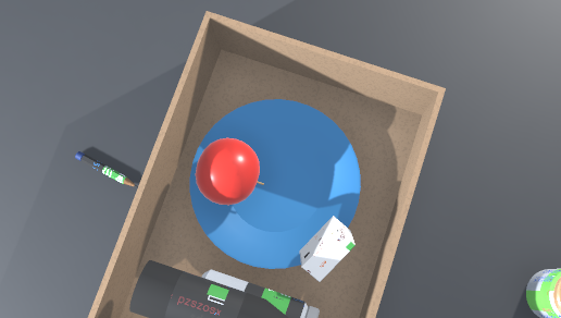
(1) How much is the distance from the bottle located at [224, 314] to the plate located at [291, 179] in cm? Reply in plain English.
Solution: Around 22.1 cm.
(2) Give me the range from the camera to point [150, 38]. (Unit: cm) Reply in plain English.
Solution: Point [150, 38] sits about 96.7 cm away.
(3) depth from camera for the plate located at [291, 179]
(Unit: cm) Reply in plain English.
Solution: 92.0 cm or so.
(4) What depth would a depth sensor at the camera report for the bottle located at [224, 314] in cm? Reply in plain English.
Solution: 76.8 cm.
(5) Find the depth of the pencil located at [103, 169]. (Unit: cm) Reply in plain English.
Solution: It's 92.8 cm away.
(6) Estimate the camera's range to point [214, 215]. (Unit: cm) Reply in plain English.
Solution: I'd say 90.6 cm.
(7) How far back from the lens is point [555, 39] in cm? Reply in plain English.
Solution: Around 94.8 cm.
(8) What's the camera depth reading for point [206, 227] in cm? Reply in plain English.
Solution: Around 89.7 cm.
